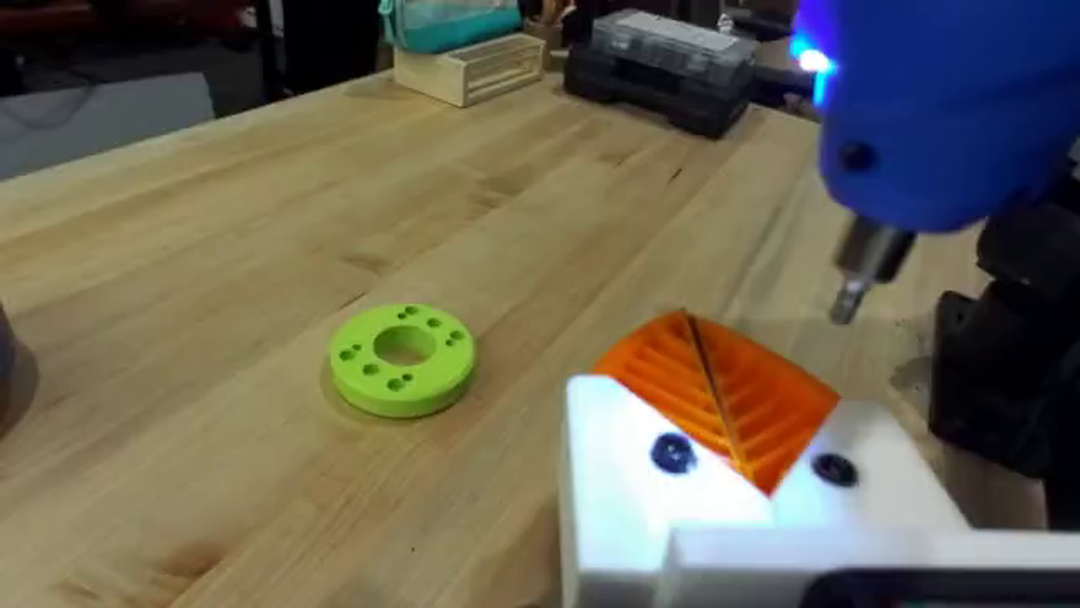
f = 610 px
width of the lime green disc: 3 inches
